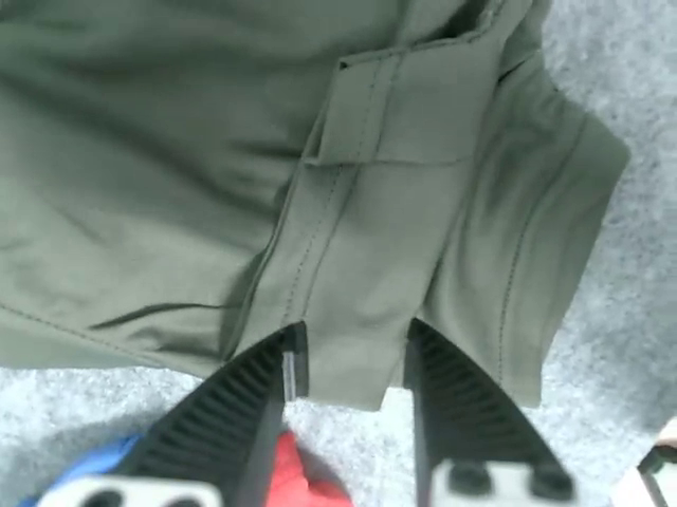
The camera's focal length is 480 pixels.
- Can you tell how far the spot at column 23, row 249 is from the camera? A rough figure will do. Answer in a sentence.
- The camera sees the spot at column 23, row 249 at a depth of 15cm.
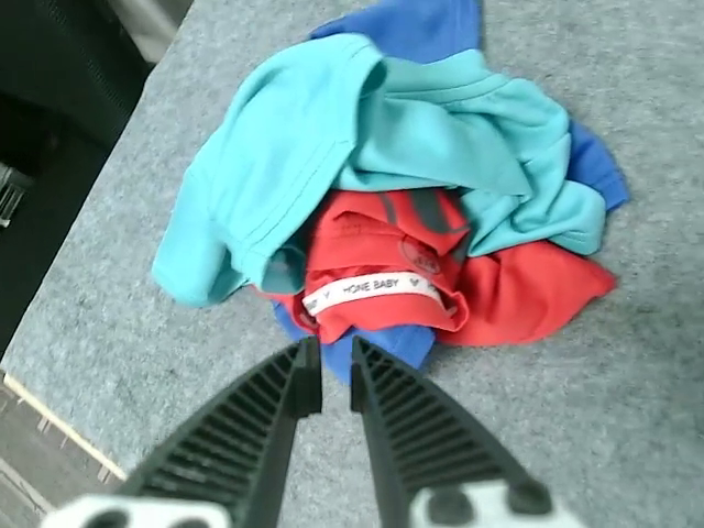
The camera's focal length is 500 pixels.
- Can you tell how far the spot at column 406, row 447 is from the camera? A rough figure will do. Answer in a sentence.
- The camera sees the spot at column 406, row 447 at a depth of 9cm.
